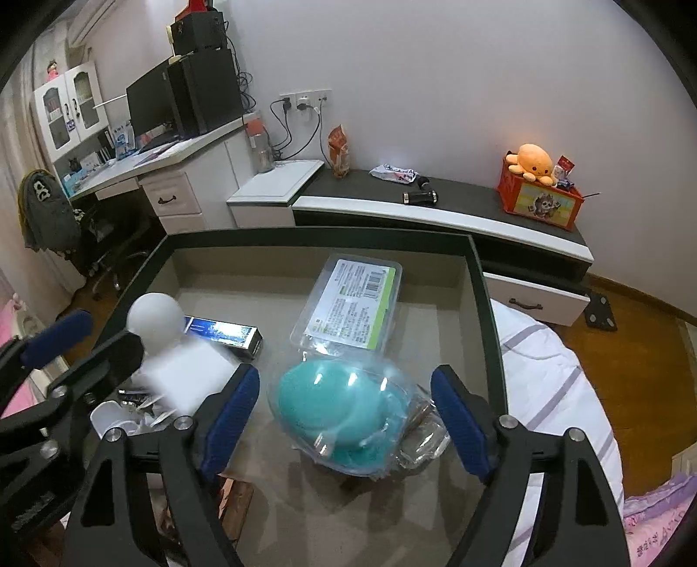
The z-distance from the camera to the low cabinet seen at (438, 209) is 863 mm.
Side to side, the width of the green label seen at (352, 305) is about 46 mm.
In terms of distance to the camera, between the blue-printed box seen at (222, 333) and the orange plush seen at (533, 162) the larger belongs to the orange plush.
